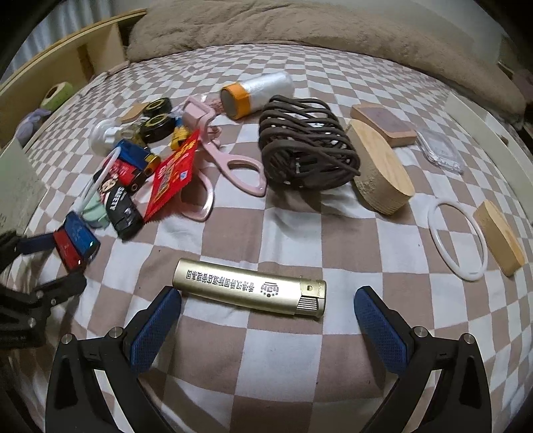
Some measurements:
### Planning a pinch grasp on the gold lighter: how wide is it? I need it in cm.
1.9 cm

